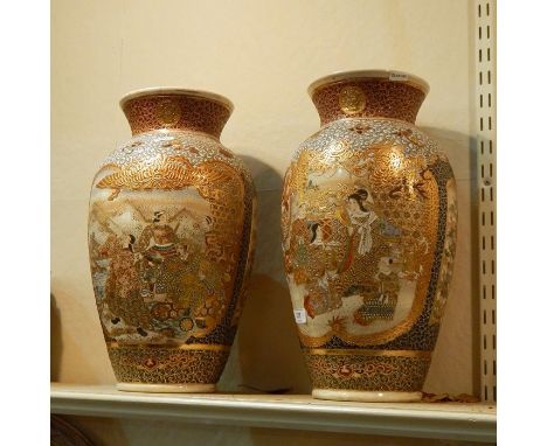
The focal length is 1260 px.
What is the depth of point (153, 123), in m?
1.61
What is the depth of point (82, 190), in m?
1.91
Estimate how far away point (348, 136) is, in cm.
147.2
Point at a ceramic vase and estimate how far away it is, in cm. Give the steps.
Position in the image: (368, 237)
Edge pixels: (368, 71), (368, 401)
Apparent span = 401 - 71 = 330 px
Physical span: about 38.0 cm
Depth = focal length * physical span / apparent span = 1260 * 38.0 / 330 = 145.1 cm
